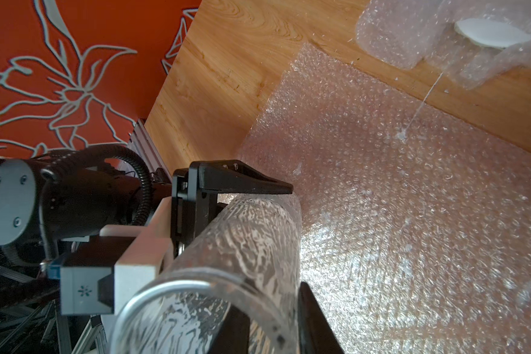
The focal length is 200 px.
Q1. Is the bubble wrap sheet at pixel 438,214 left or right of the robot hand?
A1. right

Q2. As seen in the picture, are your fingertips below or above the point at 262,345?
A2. above

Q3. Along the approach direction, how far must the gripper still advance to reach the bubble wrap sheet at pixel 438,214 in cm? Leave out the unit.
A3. 12.1

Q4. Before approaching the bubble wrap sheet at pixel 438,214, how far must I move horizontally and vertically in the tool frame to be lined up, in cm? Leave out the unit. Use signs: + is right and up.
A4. [17.6, -4.5]

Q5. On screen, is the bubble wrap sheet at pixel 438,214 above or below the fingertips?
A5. above

